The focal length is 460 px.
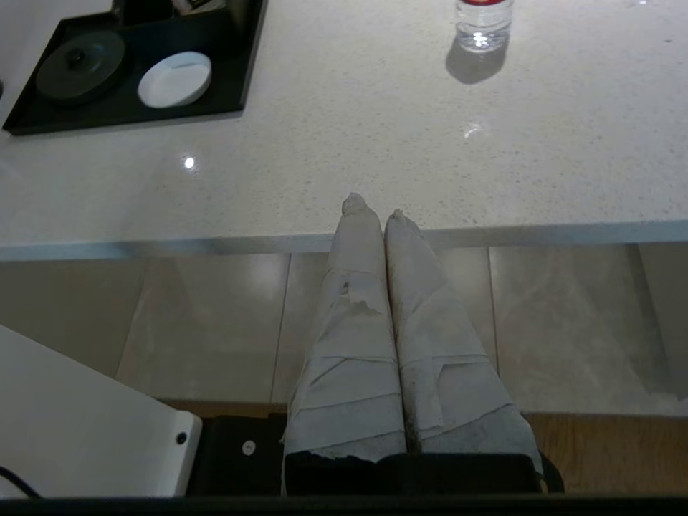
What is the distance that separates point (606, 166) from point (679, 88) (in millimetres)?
124

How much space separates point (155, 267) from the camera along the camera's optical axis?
1.589m

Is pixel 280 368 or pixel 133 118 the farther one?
pixel 280 368

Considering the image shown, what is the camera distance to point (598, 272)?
4.072ft

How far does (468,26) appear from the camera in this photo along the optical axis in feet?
1.733

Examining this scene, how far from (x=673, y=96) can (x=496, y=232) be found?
23.5cm

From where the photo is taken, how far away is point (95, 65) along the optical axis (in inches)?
25.46

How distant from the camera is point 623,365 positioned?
3.717 ft

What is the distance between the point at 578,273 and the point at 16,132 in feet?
4.191

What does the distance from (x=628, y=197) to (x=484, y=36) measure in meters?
0.247

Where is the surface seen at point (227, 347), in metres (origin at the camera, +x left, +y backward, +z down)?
(0.356, -1.417, 0.277)

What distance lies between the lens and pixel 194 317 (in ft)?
4.877

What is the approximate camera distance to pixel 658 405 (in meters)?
1.080

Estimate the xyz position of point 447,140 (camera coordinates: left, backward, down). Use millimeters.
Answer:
(-111, -492, -125)

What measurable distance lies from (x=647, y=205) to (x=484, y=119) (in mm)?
180

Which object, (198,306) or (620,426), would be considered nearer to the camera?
(620,426)

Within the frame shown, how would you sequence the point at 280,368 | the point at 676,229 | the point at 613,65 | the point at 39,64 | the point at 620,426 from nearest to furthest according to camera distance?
the point at 676,229 → the point at 613,65 → the point at 39,64 → the point at 620,426 → the point at 280,368

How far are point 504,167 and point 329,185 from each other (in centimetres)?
18.0

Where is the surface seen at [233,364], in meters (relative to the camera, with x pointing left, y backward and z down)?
(0.333, -1.391, 0.322)

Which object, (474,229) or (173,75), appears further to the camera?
(173,75)

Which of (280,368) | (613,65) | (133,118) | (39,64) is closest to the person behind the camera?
(613,65)

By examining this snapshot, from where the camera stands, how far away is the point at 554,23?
54.1 cm

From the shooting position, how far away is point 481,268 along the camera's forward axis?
1318mm
